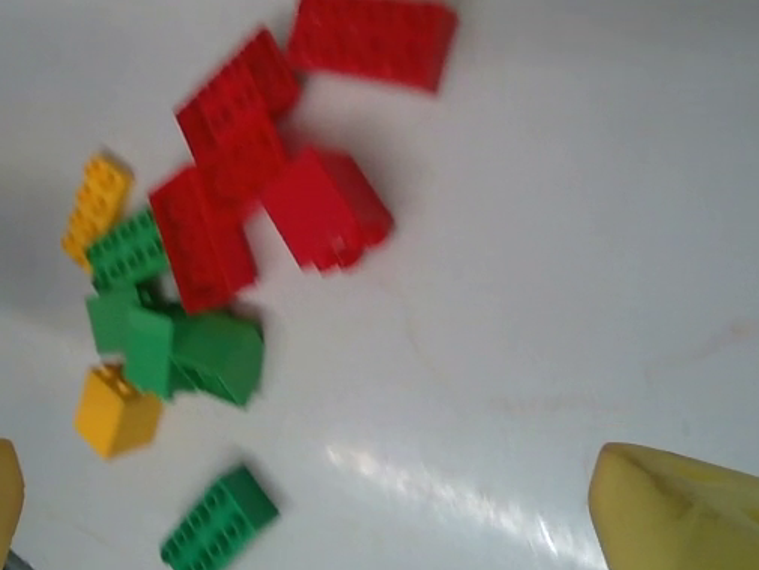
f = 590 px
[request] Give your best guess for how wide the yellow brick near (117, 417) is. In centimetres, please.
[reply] 4.7 centimetres
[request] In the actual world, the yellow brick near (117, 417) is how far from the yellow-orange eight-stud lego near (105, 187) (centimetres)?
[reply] 12.5 centimetres
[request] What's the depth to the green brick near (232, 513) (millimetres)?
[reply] 275 millimetres
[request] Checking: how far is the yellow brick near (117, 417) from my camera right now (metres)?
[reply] 0.299 metres
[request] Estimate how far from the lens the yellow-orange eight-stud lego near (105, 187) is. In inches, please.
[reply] 13.0 inches
